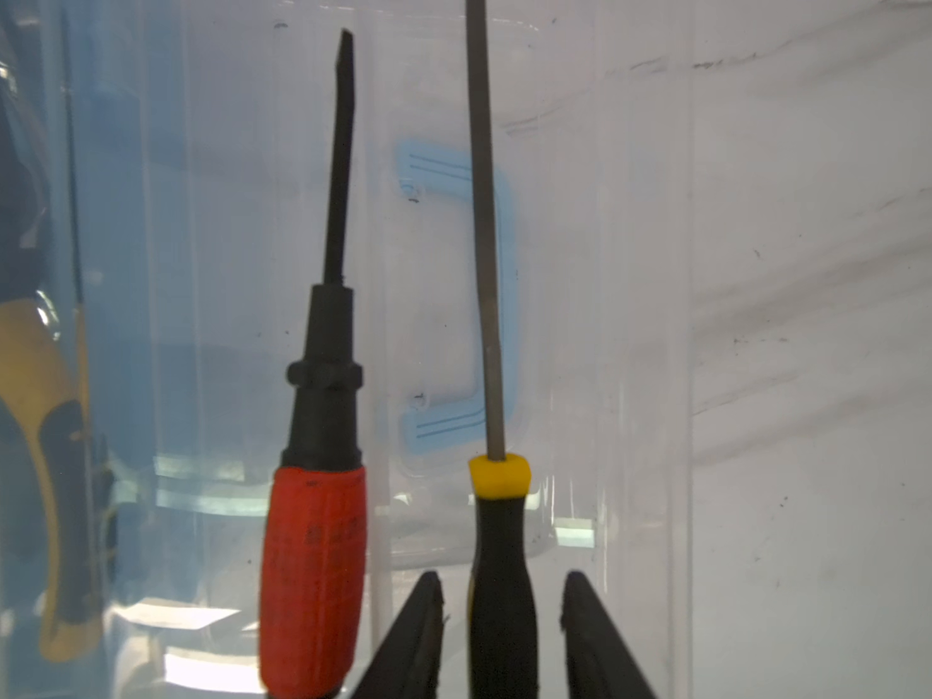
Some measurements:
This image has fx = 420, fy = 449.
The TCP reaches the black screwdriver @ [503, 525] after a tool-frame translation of 0.2 cm right, 2.2 cm up and 0.0 cm back.
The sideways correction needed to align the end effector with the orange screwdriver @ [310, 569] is 3.3 cm left.
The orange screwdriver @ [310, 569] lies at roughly 7.7 cm from the camera.
